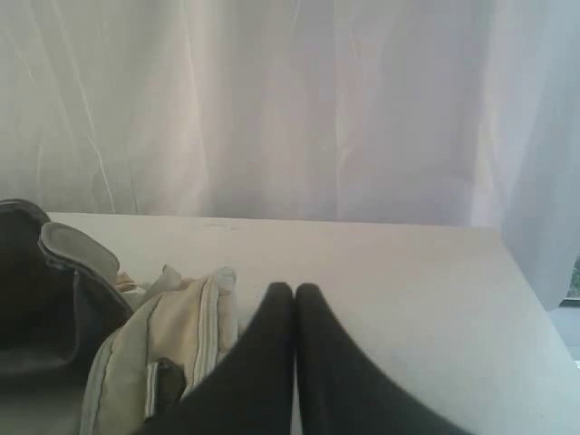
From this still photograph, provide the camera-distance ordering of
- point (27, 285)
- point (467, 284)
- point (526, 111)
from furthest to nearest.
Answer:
1. point (526, 111)
2. point (467, 284)
3. point (27, 285)

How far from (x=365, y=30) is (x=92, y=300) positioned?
1.851ft

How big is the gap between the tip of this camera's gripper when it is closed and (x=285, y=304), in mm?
21

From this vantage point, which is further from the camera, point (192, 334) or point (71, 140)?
point (71, 140)

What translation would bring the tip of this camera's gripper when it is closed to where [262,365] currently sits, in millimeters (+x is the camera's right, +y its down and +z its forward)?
(-6, -5, -42)

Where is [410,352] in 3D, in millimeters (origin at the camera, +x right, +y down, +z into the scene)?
(143, 180, 525)

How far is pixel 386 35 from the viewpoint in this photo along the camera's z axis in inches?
28.16

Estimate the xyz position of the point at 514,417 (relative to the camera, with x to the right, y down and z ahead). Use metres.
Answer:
(0.225, 0.219, 0.451)

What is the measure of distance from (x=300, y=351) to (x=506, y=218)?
2.825 feet

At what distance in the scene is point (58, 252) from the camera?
1.271ft

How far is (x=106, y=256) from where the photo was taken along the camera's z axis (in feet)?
1.57

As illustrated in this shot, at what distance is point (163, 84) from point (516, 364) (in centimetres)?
66.6

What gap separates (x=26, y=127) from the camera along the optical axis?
852mm

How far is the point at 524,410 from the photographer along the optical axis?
18.02 inches

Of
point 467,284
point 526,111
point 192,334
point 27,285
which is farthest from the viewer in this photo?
point 526,111

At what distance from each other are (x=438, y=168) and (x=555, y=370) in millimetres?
400

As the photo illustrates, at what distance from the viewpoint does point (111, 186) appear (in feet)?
2.91

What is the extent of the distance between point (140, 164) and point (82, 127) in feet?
0.40

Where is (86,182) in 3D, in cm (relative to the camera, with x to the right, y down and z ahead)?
(-40.1, -3.2, 89.2)

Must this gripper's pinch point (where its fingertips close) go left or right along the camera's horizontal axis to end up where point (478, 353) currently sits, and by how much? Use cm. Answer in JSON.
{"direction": "right", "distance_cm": 21.9}

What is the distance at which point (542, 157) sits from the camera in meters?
0.79

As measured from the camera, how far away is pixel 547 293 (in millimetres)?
898

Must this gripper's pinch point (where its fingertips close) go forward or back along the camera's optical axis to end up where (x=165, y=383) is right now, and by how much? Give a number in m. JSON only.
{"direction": "forward", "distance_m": 0.189}

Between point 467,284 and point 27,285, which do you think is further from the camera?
point 467,284

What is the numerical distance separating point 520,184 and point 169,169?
25.57 inches

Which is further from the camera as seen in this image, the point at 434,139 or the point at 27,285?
the point at 434,139

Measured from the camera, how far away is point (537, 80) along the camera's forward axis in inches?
28.86
